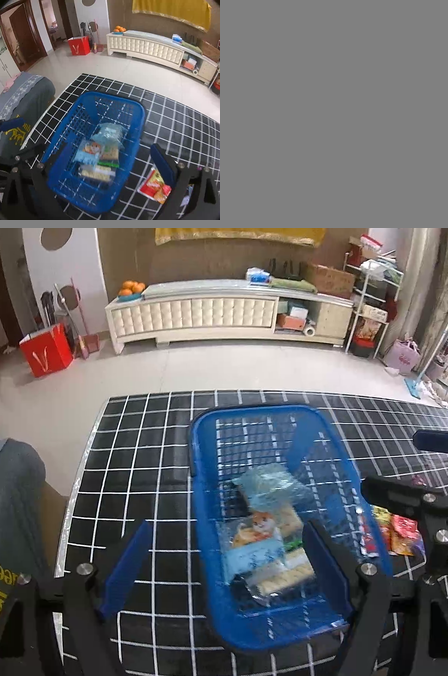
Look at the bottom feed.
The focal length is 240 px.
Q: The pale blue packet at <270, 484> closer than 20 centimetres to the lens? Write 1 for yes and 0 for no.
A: 0
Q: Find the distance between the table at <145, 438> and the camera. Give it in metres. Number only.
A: 0.424
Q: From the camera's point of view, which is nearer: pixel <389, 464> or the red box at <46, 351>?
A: pixel <389, 464>
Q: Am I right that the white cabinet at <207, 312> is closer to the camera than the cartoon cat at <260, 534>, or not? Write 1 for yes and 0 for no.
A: 0
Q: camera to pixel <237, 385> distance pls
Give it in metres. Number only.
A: 1.239
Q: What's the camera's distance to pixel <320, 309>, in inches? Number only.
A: 52.2
